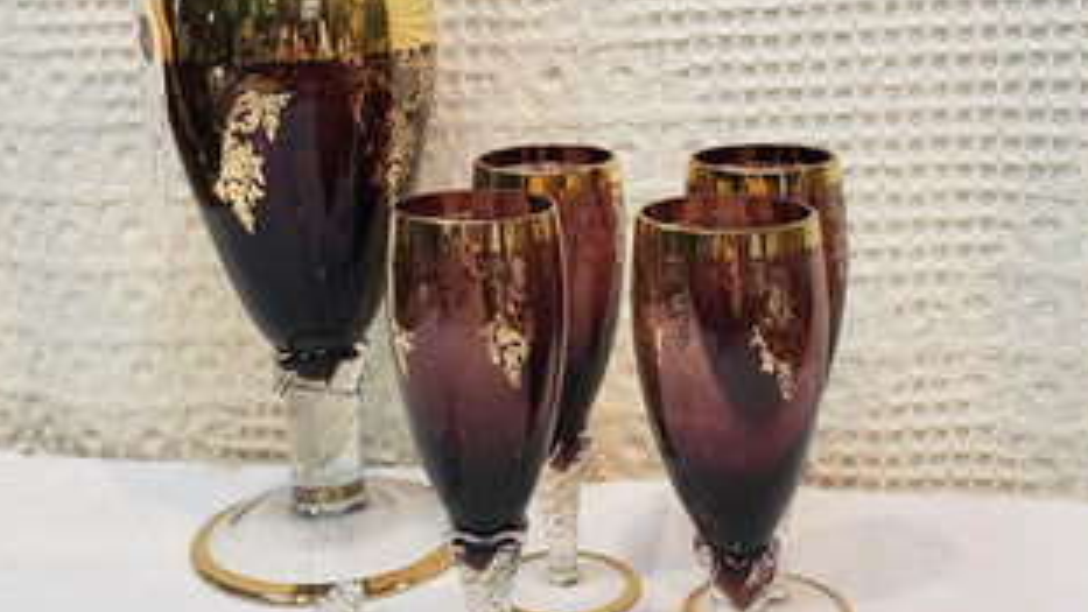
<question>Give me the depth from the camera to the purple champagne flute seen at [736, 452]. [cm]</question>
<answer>44.7 centimetres</answer>
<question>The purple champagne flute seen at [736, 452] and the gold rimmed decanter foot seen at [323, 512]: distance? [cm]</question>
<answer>19.3 centimetres</answer>
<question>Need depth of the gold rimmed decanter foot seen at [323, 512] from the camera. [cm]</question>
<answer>60.4 centimetres</answer>
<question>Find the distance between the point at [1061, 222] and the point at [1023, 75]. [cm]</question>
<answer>4.6 centimetres</answer>
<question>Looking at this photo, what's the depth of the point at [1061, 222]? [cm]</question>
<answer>59.5 centimetres</answer>
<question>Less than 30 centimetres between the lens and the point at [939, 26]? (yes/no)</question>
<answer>no</answer>
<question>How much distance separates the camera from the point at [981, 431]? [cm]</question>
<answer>61.6 centimetres</answer>
